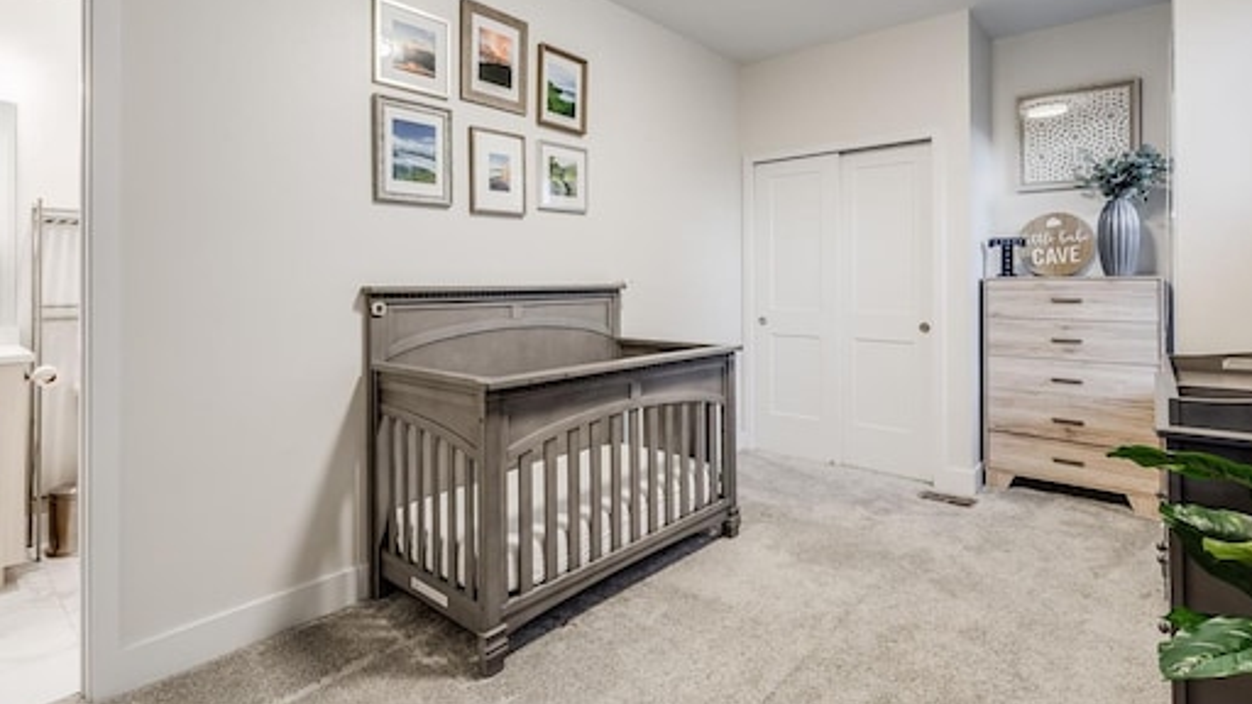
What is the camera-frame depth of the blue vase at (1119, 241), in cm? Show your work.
Opposite edges: (1119, 197), (1119, 277)
True span across the line of sight ~ 40.5 cm
Apparent span = 277 - 197 = 80 px
Focal length ~ 650 px
Distance = focal length * true span / apparent span = 650 * 40.5 / 80 = 329.1 cm
